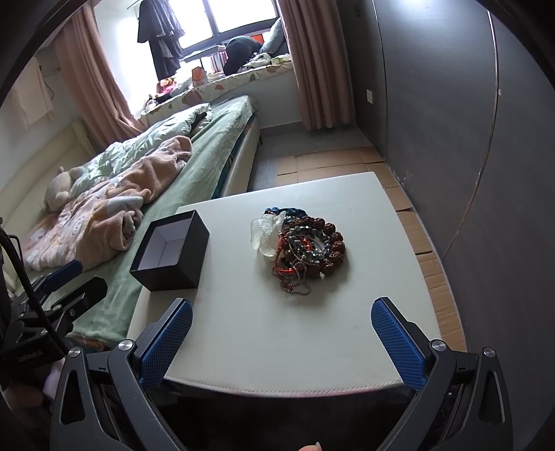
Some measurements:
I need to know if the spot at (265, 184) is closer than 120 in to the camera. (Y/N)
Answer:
Y
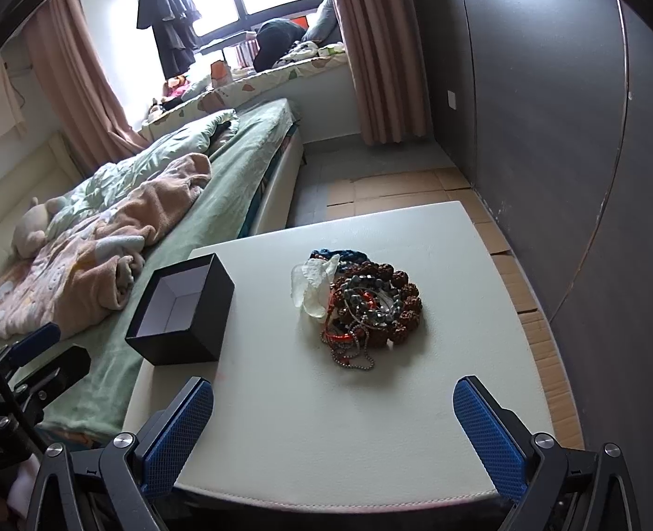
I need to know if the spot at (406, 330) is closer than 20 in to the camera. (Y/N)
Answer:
Y
